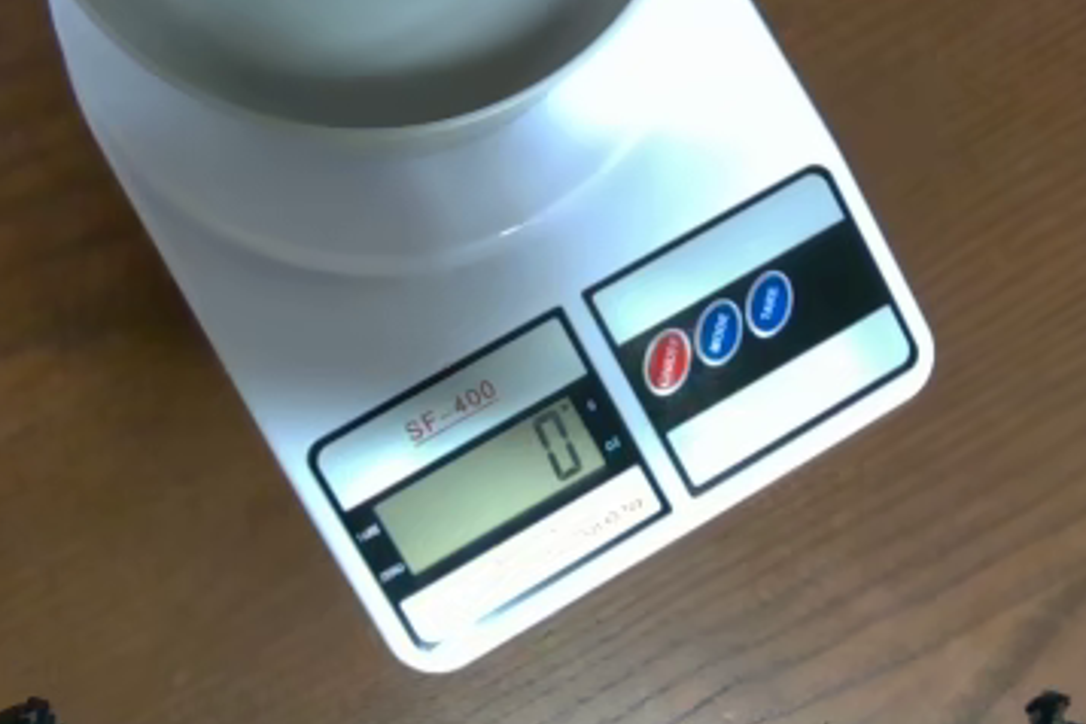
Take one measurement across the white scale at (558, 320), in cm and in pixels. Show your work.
Real size ≈ 15.0 cm
Edges: (213, 345), (766, 31)
Size in the image = √((766 − 213)² + (345 − 31)²) = 636 px
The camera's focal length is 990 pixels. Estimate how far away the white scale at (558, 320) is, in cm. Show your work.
Distance = focal length × real size / size in the image = 990 × 15.0 / 636 = 23.3 cm
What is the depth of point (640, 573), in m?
0.249
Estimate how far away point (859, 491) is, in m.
0.255
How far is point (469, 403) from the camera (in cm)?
22.8
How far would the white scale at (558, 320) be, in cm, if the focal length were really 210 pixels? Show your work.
Distance = focal length × real size / size in the image = 210 × 15.0 / 636 = 5.0 cm
